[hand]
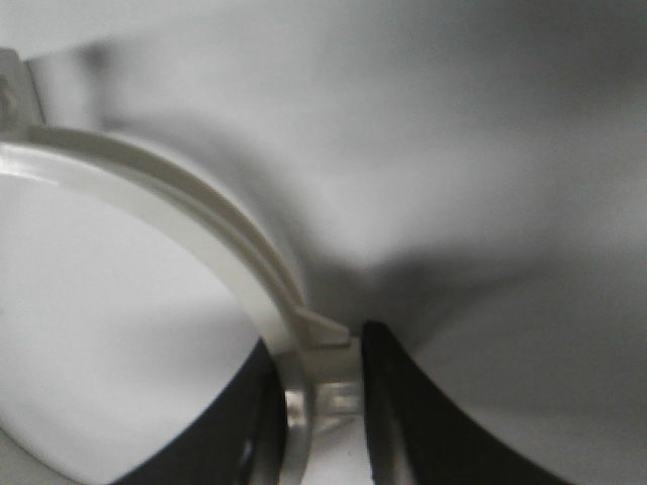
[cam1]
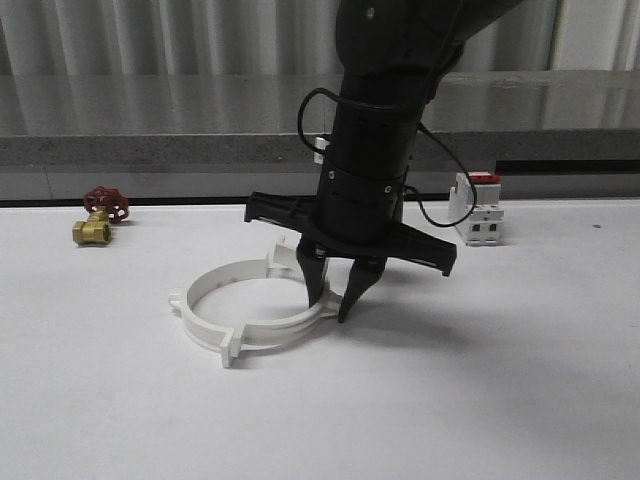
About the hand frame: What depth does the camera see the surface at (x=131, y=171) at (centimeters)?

about 9.2 cm

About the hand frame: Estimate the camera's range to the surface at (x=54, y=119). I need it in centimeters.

about 12.4 cm

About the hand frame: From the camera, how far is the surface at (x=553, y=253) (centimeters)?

about 10.8 cm

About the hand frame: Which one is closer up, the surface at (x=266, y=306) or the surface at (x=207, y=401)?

the surface at (x=266, y=306)

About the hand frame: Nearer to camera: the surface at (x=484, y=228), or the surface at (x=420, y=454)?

the surface at (x=420, y=454)

